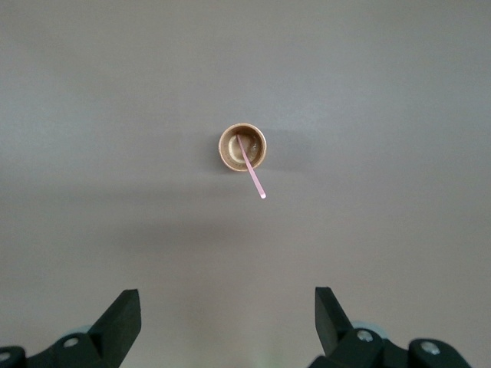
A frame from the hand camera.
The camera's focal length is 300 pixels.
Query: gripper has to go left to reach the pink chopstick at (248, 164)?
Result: Nope
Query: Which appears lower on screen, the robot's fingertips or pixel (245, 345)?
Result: Pixel (245, 345)
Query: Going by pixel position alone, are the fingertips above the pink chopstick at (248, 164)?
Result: Nope
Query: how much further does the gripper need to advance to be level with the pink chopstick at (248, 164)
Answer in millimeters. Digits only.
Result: 360
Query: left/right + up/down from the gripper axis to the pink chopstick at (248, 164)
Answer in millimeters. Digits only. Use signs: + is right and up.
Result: (15, 54)
